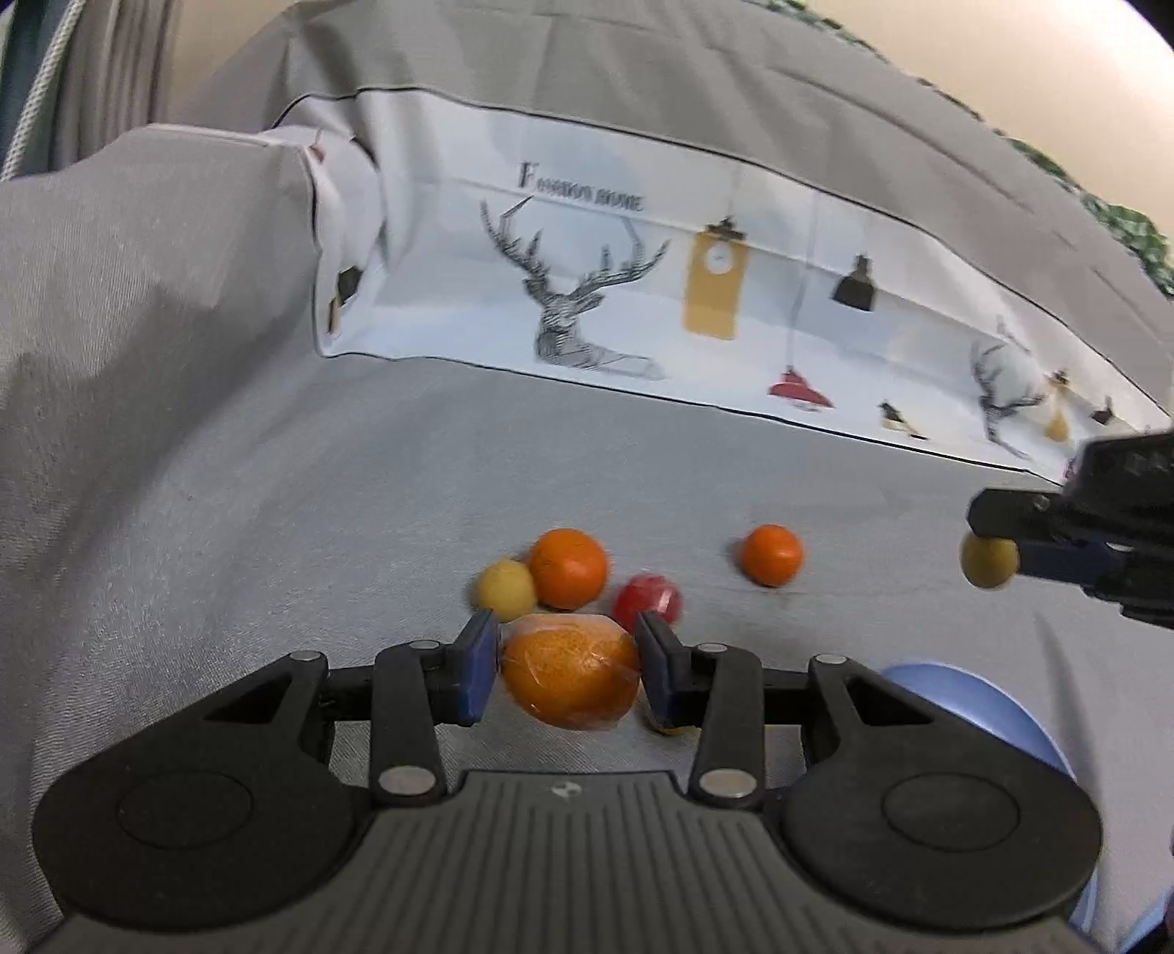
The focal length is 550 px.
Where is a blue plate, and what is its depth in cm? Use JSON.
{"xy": [963, 693], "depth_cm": 22.2}
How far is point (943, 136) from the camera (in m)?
0.455
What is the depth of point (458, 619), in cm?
23.3
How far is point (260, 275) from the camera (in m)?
0.262
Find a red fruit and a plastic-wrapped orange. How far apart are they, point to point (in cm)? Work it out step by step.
Red fruit: pixel (646, 591), depth ≈ 24.2 cm
Plastic-wrapped orange: pixel (569, 667), depth ≈ 12.5 cm
Gap across the image ≈ 3.4 cm
Depth gap = 24.2 − 12.5 = 11.7 cm
Distance = √(gap across the image² + depth gap²) = √(3.4² + 11.7²) = 12.2 cm
